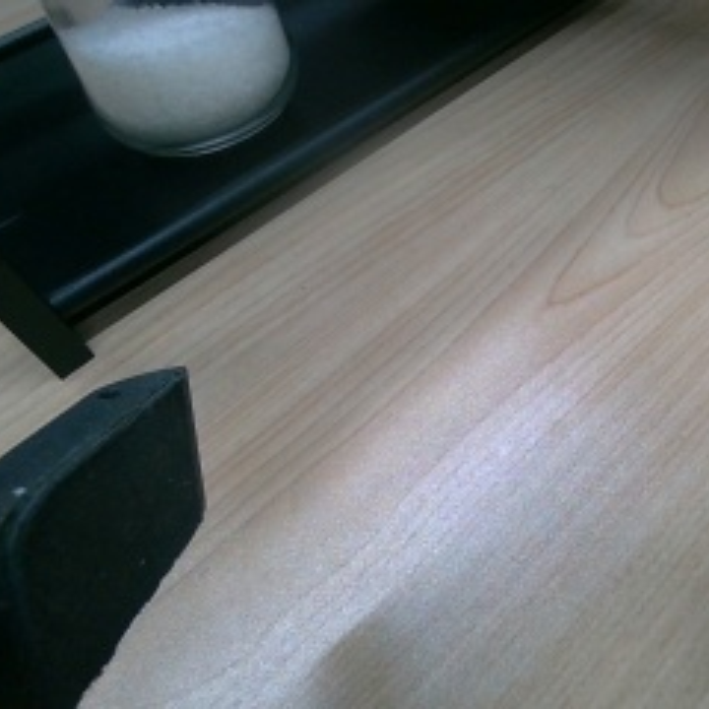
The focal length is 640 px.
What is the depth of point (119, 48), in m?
0.175
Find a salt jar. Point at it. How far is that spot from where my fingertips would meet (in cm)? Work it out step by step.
Where the fingertips would meet: pixel (495, 397), depth ≈ 11.4 cm
Salt jar: pixel (181, 63), depth ≈ 17.8 cm
Ahead = object depth - fingertip depth = 17.8 - 11.4 = 6.4 cm
Right of the fingertips ≈ -8.2 cm
Down from the fingertips ≈ -8.9 cm
Distance = √(ahead² + right² + down²) = √(6.4² + (-8.2)² + (-8.9)²) = 13.7 cm
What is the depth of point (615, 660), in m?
0.104
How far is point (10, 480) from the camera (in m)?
0.063
